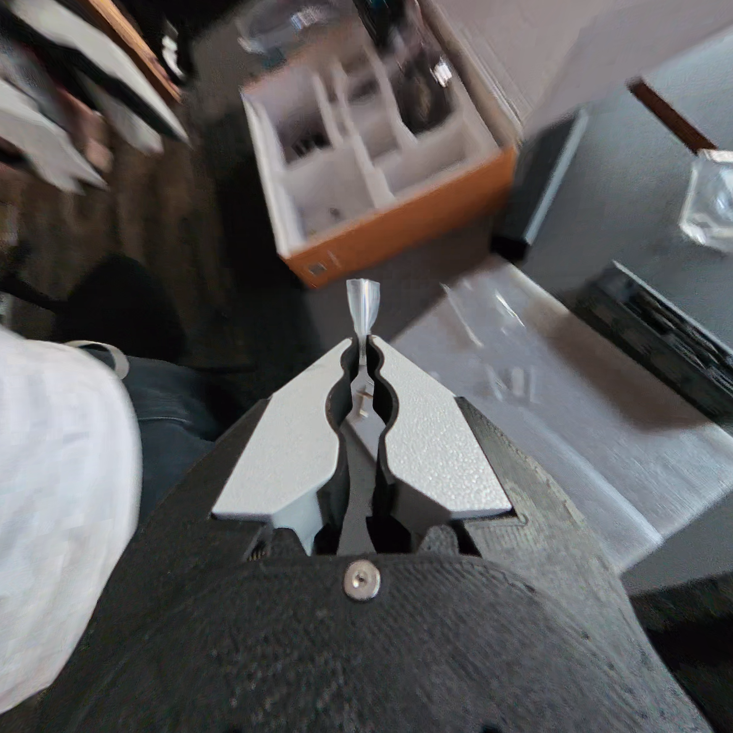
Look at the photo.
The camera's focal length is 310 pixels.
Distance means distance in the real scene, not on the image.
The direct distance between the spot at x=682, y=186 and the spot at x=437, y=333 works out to 31.4 cm.
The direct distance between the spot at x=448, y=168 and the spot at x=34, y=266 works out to 286.6 cm.
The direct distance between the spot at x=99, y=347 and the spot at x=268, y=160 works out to 34.3 cm.
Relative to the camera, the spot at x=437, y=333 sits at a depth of 38.3 cm.
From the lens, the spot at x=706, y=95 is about 36.5 cm away.
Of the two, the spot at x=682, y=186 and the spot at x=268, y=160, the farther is the spot at x=268, y=160.
